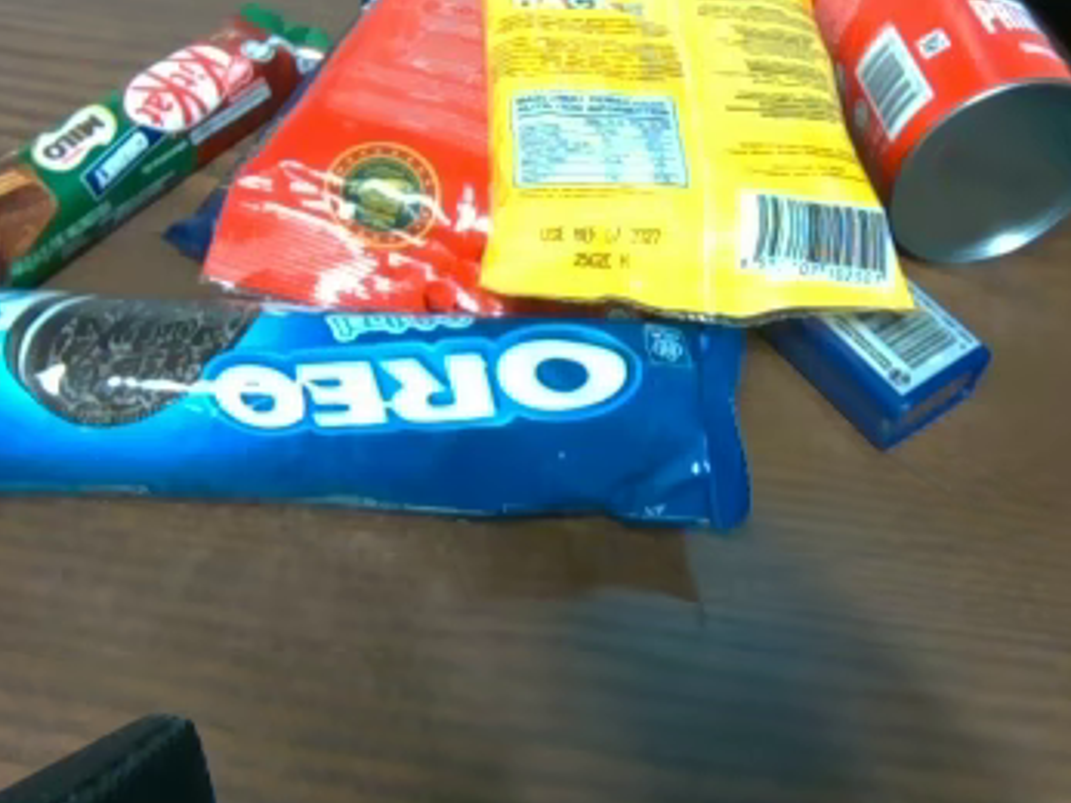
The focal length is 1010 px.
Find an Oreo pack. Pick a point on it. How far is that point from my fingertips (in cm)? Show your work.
Where the fingertips would meet: pixel (651, 773), depth ~ 9.5 cm
Oreo pack: pixel (87, 396), depth ~ 20.1 cm
Forward = object depth - fingertip depth = 20.1 - 9.5 = 10.6 cm
Right of the fingertips ~ -11.5 cm
Down from the fingertips ~ -3.8 cm
Distance = sqrt(forward**2 + right**2 + down**2) = sqrt(10.6**2 + (-11.5)**2 + (-3.8)**2) = 16.1 cm
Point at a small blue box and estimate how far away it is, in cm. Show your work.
Position in the image: (890, 365)
Edge pixels: (828, 399), (931, 297)
Size in pixels = sqrt((931 - 828)**2 + (399 - 297)**2) = 145 px
True size ~ 4.1 cm
Depth = focal length * true size / size in pixels = 1010 * 4.1 / 145 = 28.6 cm
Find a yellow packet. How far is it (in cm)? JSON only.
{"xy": [686, 202], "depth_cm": 24.4}
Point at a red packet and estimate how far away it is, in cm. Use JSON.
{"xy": [356, 214], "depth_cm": 25.8}
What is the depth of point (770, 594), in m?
0.243
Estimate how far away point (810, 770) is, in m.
0.218
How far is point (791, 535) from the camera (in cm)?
25.4
